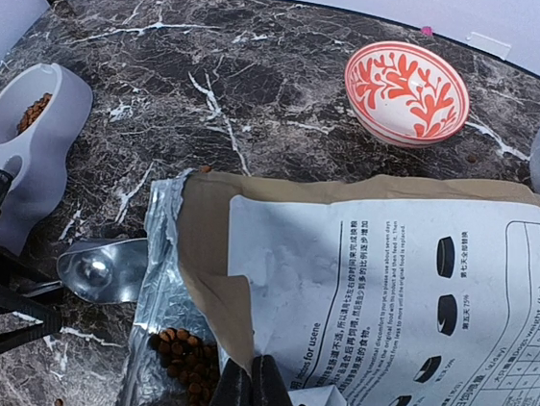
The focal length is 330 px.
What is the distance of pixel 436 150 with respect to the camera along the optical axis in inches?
11.55

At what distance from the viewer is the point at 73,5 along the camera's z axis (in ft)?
1.586

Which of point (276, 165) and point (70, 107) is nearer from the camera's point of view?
point (276, 165)

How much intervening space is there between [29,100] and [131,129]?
19.8 cm

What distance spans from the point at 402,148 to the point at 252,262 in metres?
0.219

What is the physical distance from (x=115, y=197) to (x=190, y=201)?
0.656 feet

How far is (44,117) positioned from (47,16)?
0.396 m

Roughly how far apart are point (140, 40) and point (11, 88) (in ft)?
0.649

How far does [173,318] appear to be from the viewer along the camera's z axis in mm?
201

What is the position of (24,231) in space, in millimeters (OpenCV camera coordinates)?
(-267, 32, 289)

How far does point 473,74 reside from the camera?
32.8 centimetres

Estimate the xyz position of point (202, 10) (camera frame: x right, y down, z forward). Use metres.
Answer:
(-0.094, -0.277, 0.411)

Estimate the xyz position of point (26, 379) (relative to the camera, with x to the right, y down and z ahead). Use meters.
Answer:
(-0.242, 0.179, 0.234)

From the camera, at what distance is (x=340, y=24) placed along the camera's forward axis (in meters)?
0.373

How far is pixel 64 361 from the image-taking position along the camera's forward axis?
24.2 cm

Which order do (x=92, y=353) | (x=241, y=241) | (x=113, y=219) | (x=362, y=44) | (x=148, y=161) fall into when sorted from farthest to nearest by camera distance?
(x=362, y=44)
(x=148, y=161)
(x=113, y=219)
(x=92, y=353)
(x=241, y=241)

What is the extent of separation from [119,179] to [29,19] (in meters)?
0.537

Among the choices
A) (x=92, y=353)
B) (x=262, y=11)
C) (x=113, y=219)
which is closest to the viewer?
(x=92, y=353)

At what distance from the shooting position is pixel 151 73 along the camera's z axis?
0.367 meters

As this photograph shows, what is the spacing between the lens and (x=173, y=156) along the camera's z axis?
31.5 centimetres

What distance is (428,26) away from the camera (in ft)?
1.233

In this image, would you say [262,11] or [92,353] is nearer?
[92,353]

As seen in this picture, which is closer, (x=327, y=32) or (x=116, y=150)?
(x=116, y=150)
